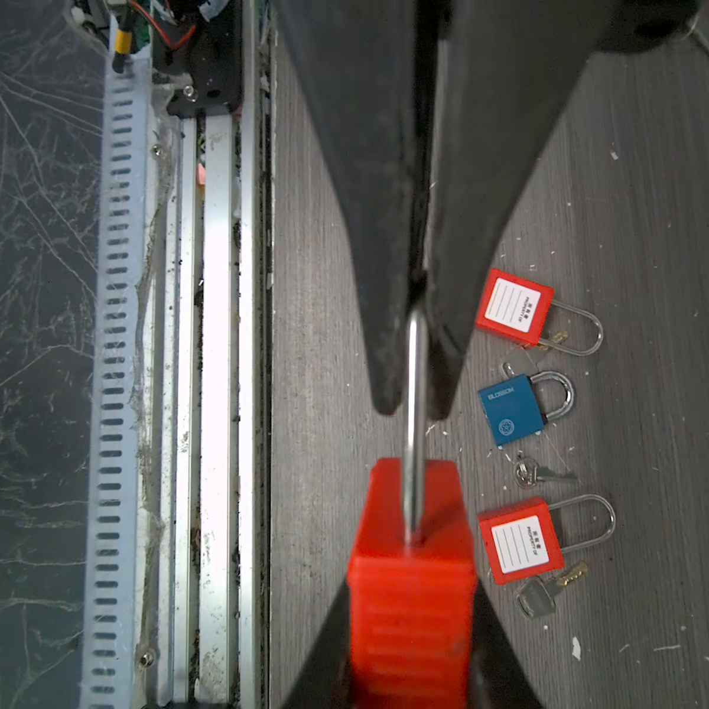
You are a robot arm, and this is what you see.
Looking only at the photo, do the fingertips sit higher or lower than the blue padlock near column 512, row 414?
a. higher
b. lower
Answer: b
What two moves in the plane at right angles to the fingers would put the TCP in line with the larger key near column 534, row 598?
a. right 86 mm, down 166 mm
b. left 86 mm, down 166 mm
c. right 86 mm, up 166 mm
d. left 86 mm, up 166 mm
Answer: a
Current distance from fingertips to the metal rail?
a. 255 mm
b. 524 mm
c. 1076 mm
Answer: a
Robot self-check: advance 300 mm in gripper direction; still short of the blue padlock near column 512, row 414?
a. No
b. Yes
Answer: a
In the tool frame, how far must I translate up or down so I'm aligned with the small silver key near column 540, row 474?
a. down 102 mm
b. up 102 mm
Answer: a
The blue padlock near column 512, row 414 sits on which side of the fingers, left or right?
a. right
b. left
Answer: a
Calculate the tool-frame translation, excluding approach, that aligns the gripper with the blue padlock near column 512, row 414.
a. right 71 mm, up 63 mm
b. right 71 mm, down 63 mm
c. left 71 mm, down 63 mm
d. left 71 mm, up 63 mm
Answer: b
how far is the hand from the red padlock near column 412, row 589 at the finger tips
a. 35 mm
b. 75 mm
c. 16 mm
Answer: a
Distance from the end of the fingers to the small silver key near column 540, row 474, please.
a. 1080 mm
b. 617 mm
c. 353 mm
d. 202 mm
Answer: d
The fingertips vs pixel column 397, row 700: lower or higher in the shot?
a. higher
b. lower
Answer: a
